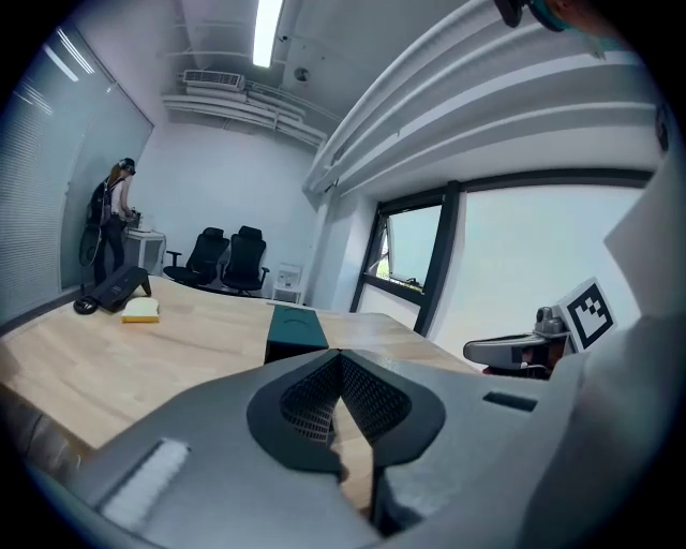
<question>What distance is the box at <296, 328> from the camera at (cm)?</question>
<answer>43 cm</answer>
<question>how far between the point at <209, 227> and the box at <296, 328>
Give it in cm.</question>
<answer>244 cm</answer>
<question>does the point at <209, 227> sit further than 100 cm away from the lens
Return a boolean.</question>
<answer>True</answer>
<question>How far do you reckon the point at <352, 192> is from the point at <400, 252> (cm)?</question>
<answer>101 cm</answer>
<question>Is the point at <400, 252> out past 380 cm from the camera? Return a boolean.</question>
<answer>False</answer>
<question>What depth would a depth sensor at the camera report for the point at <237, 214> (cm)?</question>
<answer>215 cm</answer>
